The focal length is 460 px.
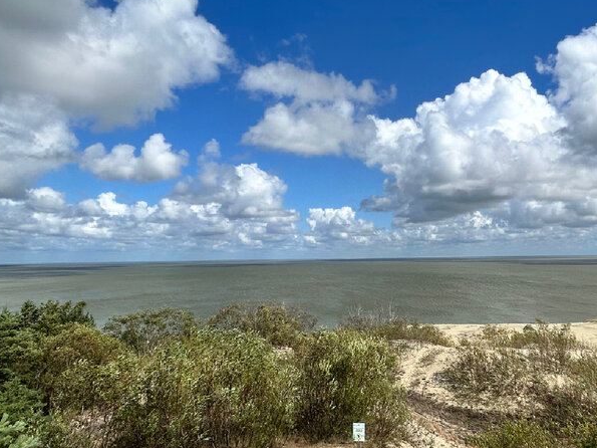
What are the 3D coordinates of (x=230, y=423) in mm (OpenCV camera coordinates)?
(-1581, 5096, 11336)

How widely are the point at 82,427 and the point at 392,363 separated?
8.26 meters

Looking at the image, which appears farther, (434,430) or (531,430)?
(434,430)

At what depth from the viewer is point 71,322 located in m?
19.0

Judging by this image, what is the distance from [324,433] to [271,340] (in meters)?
11.4

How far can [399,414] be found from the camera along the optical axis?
12113mm

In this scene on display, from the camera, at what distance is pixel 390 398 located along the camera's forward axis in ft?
40.5

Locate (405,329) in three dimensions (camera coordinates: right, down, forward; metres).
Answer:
(6.34, 6.33, 24.96)

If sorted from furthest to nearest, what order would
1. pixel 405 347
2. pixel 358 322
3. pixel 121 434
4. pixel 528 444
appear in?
pixel 358 322 → pixel 405 347 → pixel 121 434 → pixel 528 444

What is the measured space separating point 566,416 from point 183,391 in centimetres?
1100

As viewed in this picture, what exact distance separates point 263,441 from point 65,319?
1349cm

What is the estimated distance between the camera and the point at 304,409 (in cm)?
1256

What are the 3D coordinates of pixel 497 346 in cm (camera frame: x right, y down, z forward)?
(979, 612, 2030)

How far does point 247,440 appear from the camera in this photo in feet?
36.8

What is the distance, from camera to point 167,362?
11.8m

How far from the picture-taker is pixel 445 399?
15.8 meters

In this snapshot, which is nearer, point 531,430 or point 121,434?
point 531,430

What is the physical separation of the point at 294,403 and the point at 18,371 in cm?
791

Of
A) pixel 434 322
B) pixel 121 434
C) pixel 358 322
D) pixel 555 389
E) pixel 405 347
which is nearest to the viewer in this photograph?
pixel 121 434

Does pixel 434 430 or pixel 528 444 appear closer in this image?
pixel 528 444

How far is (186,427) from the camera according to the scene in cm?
1119

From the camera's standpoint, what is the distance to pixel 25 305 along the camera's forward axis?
22.1m

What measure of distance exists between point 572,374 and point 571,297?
4576cm
